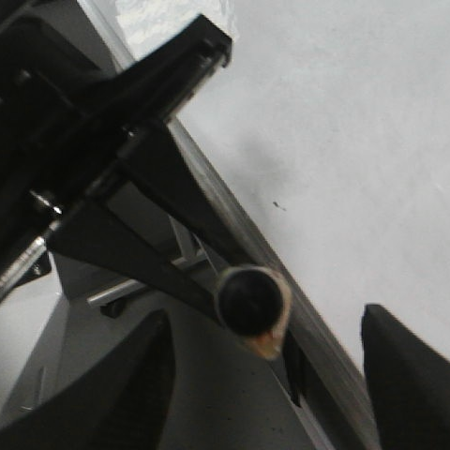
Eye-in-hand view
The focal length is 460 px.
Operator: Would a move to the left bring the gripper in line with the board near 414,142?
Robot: nope
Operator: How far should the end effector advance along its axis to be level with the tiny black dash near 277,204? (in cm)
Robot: 19 cm
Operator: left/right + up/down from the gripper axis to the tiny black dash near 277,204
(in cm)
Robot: 1 cm to the right and 3 cm down
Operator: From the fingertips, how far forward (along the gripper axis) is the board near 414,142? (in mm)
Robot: 147 mm
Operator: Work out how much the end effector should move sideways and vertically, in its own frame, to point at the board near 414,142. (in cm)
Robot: 8 cm to the right and 2 cm up
